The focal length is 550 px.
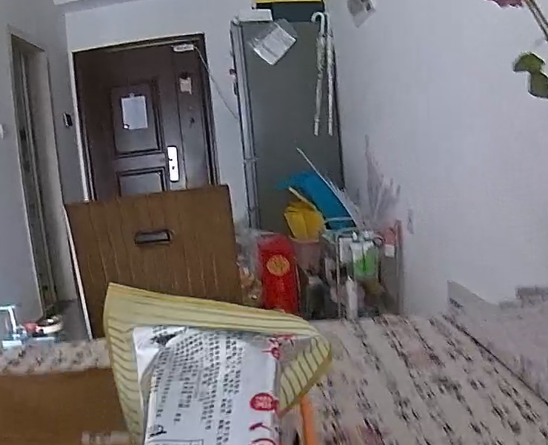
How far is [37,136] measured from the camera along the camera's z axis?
3.906 metres

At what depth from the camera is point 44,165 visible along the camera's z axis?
12.878ft

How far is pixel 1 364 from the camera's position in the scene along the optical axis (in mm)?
638

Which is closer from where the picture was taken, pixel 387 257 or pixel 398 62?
pixel 398 62

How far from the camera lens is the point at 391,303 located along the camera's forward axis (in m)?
2.179

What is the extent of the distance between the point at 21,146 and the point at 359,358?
3.448m

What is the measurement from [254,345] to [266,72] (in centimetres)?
308.4

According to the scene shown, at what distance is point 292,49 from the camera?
3.076 metres

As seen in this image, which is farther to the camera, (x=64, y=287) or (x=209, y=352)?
(x=64, y=287)

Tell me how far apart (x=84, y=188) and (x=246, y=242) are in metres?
3.000

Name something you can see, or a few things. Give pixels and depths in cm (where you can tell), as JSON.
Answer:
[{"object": "silver snack packet", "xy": [214, 437], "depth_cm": 11.6}, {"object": "yellow striped packet", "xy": [195, 315]}]

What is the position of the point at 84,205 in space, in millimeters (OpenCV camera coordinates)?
(-433, -49, 1225)

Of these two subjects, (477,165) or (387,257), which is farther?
(387,257)

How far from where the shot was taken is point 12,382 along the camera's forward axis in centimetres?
42.5

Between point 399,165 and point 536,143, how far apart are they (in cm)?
103.7

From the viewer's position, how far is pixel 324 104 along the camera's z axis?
3126mm

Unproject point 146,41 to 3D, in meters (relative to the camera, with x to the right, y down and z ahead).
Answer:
(-1.063, -1.648, 4.637)

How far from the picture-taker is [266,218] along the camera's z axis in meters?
3.168
